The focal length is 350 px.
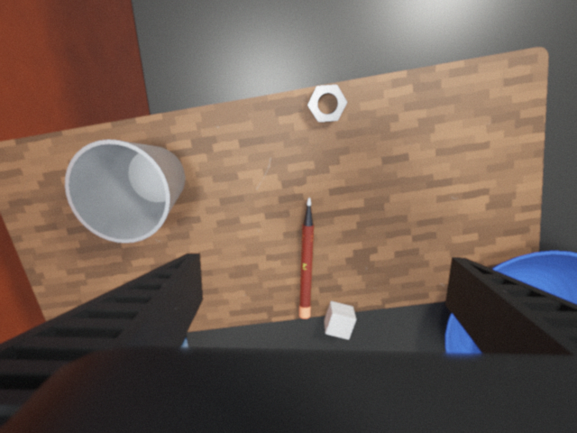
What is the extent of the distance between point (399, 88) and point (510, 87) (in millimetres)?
107

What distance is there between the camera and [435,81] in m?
0.34

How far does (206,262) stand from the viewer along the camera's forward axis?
1.338ft

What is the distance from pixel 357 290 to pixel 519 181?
209 mm

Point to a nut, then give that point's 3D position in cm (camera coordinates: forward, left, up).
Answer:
(339, 101), at (33.3, -4.9, 11.0)

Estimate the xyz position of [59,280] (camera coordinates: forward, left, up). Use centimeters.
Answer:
(42.2, 27.8, -7.7)

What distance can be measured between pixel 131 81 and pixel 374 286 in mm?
989

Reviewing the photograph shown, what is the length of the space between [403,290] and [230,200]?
22.7 cm

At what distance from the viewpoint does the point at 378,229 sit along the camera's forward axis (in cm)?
38.8

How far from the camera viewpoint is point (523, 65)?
33.3 centimetres

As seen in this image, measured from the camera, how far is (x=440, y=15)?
32.4 centimetres

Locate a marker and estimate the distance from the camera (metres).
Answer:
(306, 263), 0.389 metres

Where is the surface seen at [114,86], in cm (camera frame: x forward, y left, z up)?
(95.1, 47.7, 35.7)

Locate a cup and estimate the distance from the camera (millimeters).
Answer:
[123, 188], 367 millimeters

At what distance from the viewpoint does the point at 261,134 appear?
36.2cm

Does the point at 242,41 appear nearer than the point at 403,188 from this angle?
Yes

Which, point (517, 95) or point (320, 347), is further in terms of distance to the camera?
point (320, 347)

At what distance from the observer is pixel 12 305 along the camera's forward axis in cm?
59.8

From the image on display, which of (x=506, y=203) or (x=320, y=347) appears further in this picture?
(x=320, y=347)

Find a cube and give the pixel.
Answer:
(339,320)

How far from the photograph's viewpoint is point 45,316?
1.439ft
